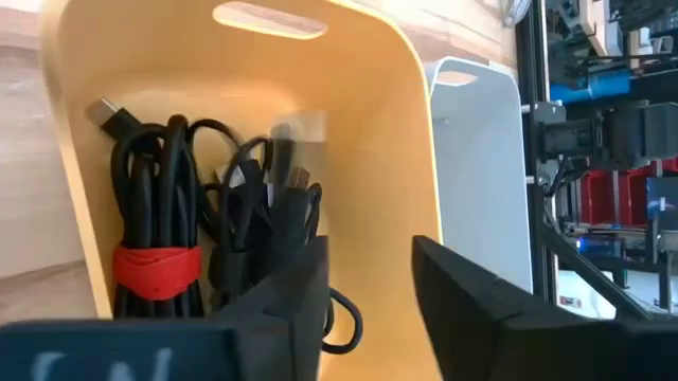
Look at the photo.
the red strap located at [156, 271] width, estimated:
0.019 m
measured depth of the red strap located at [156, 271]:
0.125 m
